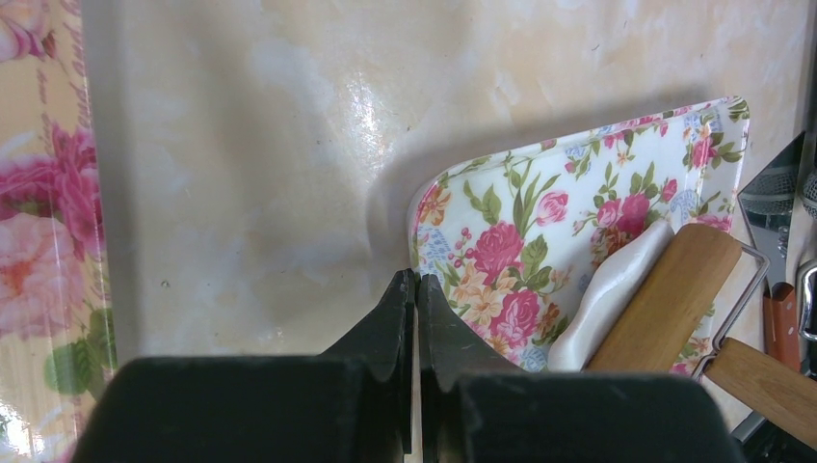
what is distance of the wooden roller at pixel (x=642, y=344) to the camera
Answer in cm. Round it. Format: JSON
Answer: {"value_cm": 20}
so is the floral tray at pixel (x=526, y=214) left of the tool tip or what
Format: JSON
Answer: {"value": false}
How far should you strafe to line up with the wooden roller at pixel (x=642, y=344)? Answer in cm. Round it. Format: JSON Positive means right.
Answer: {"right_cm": 11}
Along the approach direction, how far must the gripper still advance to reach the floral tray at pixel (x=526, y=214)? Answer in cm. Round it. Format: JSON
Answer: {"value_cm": 4}
